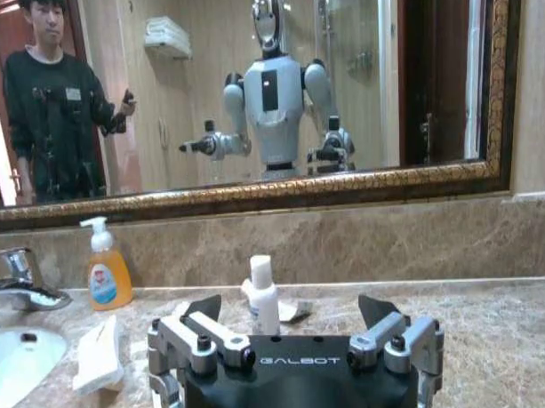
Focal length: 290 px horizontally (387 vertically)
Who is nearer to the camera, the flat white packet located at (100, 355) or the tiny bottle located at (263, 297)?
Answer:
tiny bottle
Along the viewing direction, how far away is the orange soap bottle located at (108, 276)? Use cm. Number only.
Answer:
64.0
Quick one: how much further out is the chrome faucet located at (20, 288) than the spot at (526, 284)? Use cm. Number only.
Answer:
11.9
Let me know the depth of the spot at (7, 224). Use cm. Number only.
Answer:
77.0
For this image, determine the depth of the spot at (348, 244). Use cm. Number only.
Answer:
61.1
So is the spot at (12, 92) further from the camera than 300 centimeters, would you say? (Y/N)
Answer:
N
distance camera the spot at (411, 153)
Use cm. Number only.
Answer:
165.4
